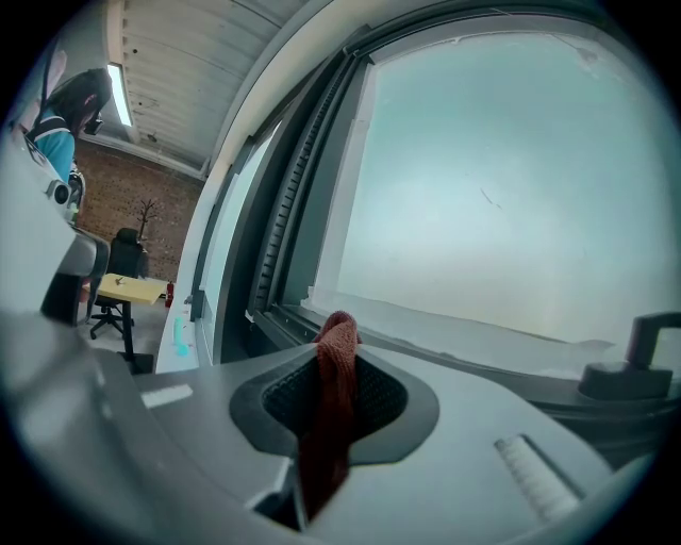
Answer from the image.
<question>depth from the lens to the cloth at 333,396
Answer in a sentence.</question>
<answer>The camera sees the cloth at 333,396 at a depth of 3.2 inches.</answer>
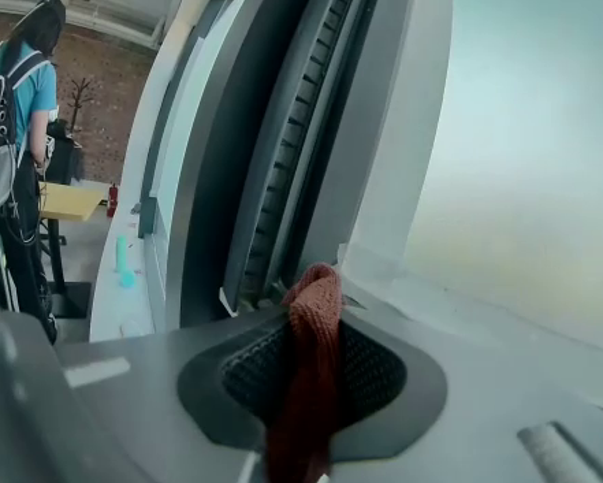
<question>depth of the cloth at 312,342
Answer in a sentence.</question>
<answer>The camera sees the cloth at 312,342 at a depth of 3.5 inches.</answer>
